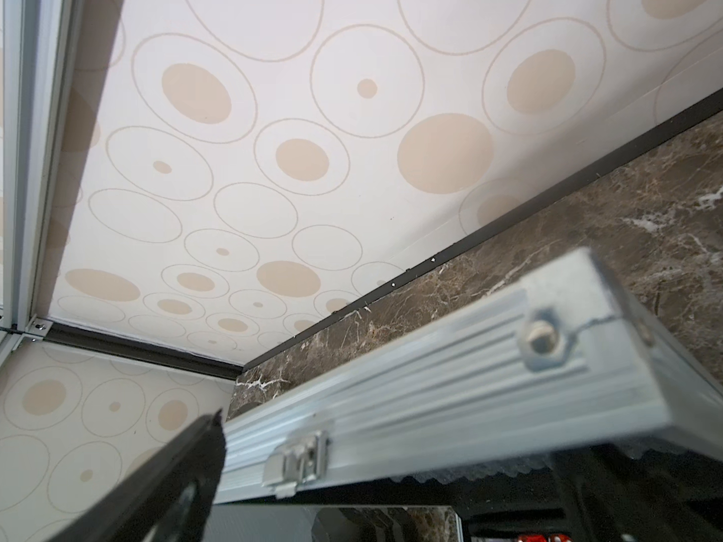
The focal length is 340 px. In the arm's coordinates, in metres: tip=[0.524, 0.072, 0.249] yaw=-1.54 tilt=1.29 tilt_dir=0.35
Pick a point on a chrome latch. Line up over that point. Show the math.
Chrome latch: pixel (306, 470)
Going straight down, the gripper lands at: (388, 431)
Offset right in the image ≈ -0.029 m
Offset up in the image ≈ -0.007 m
Image right, in the arm's axes = (cos(yaw), sin(yaw)) = (cos(-1.54), sin(-1.54)) = (0.031, -1.000)
Image up, in the arm's axes = (-sin(yaw), cos(yaw)) = (1.000, 0.031)
Move = offset right * image right + offset up * image up = -0.029 * (0.031, -1.000) + (-0.007) * (1.000, 0.031) = (-0.008, 0.029) m
Goal = tip + move = (0.524, 0.072) + (-0.008, 0.029) = (0.516, 0.101) m
Distance to move = sqrt((-0.008)^2 + 0.029^2) = 0.030 m
Lined up before the move (within 0.02 m)? 0.030 >= 0.02, so no
